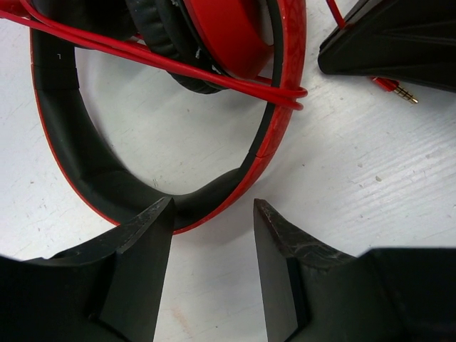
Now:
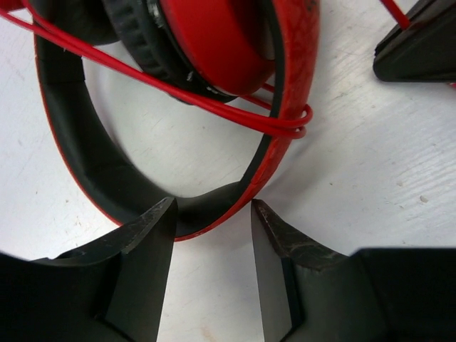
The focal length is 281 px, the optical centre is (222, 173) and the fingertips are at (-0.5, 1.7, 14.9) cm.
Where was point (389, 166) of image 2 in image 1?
[352, 150]
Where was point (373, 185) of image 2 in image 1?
[339, 166]
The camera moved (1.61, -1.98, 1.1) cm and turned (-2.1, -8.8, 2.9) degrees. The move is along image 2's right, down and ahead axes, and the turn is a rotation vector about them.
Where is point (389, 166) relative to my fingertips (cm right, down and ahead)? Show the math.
Same point in image 1: (352, 150)
Lens distortion: small
With the camera's turn undone = (352, 150) rotated by (2.1, 8.8, -2.9) degrees = (408, 129)
Parallax in y = 129 - 166 = -37 px
Pixels from centre = 129 - 173 = -44 px
Depth = (focal length * move down - pixels from centre * move ahead) / parallax = (281 * (-1.98) - (-44) * 1.1) / (-37) = (-556.38 - (-48.4)) / (-37) = -507.98 / (-37) = 13.7 cm
Right of the camera = (x - centre x) * depth / focal length = (389 - 222) * 13.7 / 281 = 8.1 cm
Down from the camera = (y - centre y) * depth / focal length = (166 - 173) * 13.7 / 281 = -0.3 cm
Offset = (right, down, depth) - fingertips = (8.1, -0.3, 13.7) - (-0.5, 1.7, 14.9) = (8.6, -2.0, -1.2) cm
Would closing now pinch that exact spot? no
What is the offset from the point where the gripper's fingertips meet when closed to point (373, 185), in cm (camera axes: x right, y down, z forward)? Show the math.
Same point in image 1: (339, 166)
Lens distortion: small
With the camera's turn undone = (339, 166) rotated by (2.1, 8.8, -2.9) degrees = (393, 147)
Parallax in y = 147 - 185 = -38 px
Pixels from centre = 147 - 173 = -26 px
Depth = (focal length * move down - pixels from centre * move ahead) / parallax = (281 * (-1.98) - (-26) * 1.1) / (-38) = (-556.38 - (-28.6)) / (-38) = -527.78 / (-38) = 13.9 cm
Right of the camera = (x - centre x) * depth / focal length = (373 - 222) * 13.9 / 281 = 7.5 cm
Down from the camera = (y - centre y) * depth / focal length = (185 - 173) * 13.9 / 281 = 0.6 cm
Offset = (right, down, depth) - fingertips = (7.5, 0.6, 13.9) - (-0.5, 1.7, 14.9) = (8.0, -1.1, -1.0) cm
Would closing now pinch that exact spot? no
